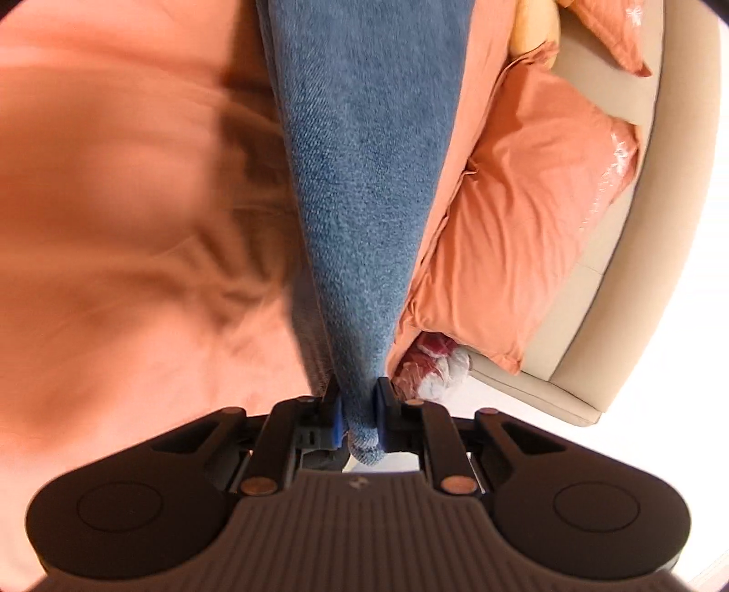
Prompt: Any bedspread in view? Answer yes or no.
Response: Yes.

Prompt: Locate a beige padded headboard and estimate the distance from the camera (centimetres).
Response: (648, 227), 62.6 cm

